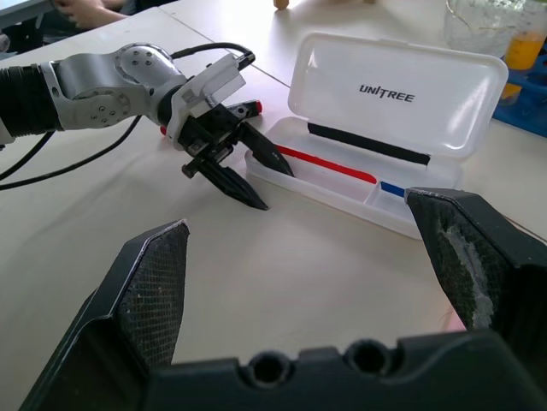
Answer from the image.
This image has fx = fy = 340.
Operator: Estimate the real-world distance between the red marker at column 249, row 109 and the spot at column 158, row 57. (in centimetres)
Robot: 12.3 cm.
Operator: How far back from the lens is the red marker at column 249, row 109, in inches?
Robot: 15.8 in.
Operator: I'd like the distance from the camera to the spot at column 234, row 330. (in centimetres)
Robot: 23.9 cm.
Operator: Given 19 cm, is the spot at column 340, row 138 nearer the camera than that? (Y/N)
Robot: N.
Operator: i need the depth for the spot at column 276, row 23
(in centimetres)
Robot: 59.7 cm.
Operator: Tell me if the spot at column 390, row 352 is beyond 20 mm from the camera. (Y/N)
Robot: Y.
